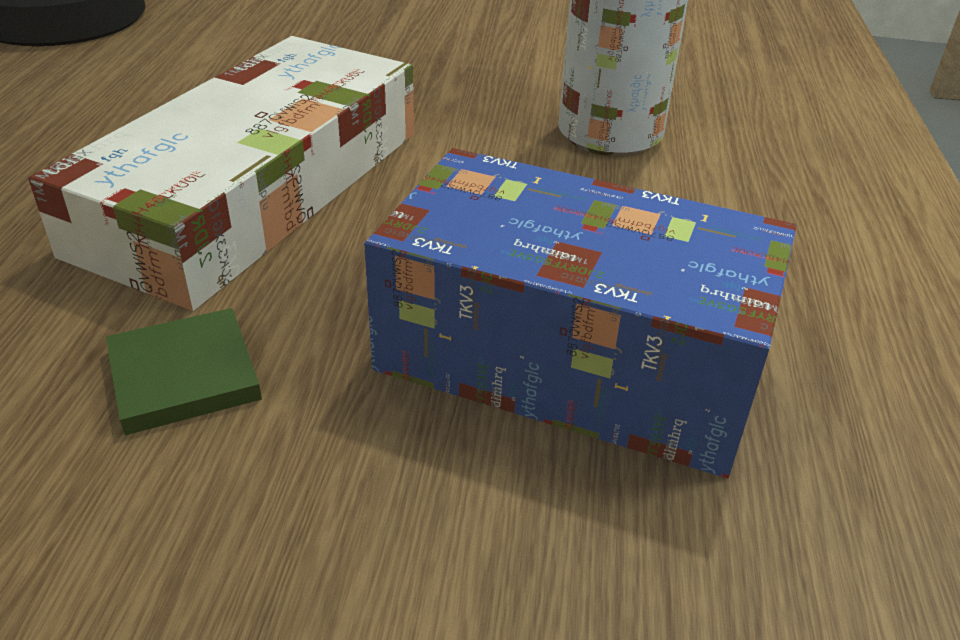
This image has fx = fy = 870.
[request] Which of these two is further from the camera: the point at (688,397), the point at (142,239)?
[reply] the point at (142,239)
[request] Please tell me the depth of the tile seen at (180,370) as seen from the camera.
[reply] 14.6 in
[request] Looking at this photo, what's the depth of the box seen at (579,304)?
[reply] 12.6 in
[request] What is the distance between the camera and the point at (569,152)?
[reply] 21.7 in
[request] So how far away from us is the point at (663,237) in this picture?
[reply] 13.8 in
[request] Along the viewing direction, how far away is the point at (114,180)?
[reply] 16.3 in
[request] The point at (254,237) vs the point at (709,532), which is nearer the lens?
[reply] the point at (709,532)
